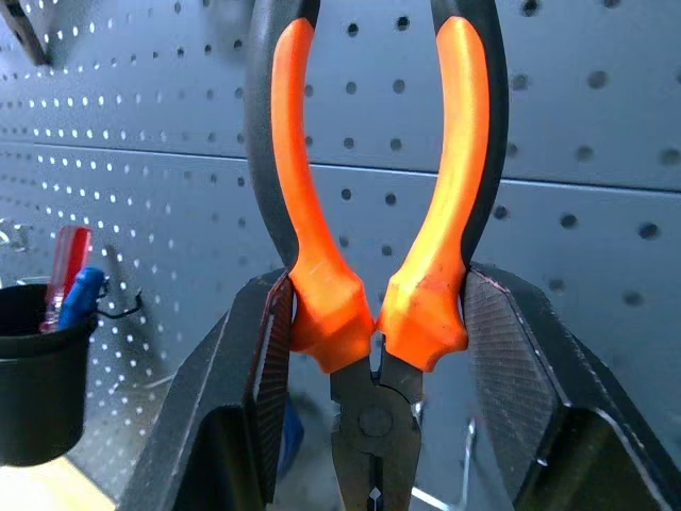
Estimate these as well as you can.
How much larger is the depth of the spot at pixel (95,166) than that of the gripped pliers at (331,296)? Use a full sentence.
The camera's distance to the spot at pixel (95,166) is greater than its distance to the gripped pliers at (331,296) by 24.4 centimeters.
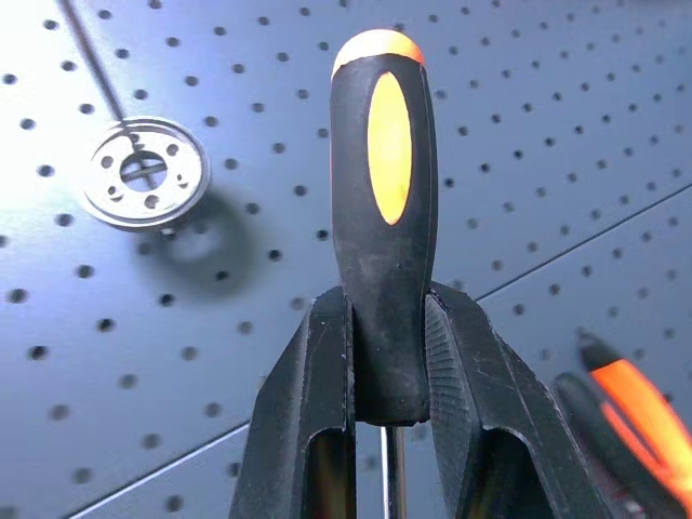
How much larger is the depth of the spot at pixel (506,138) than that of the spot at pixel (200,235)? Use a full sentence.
The camera's distance to the spot at pixel (506,138) is greater than its distance to the spot at pixel (200,235) by 4.7 centimeters.
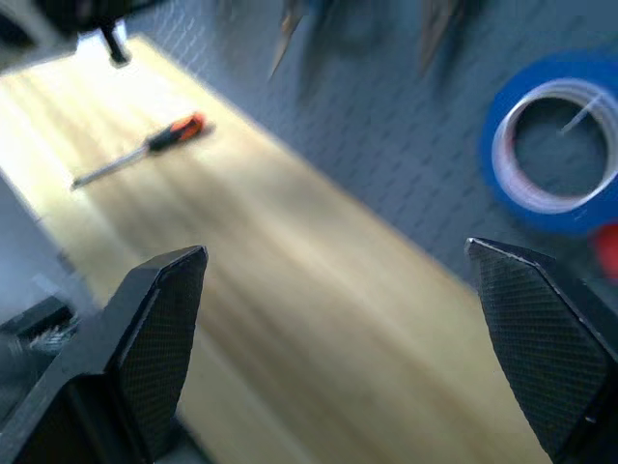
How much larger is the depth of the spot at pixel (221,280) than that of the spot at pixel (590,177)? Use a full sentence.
The camera's distance to the spot at pixel (221,280) is greater than its distance to the spot at pixel (590,177) by 12.2 centimeters.
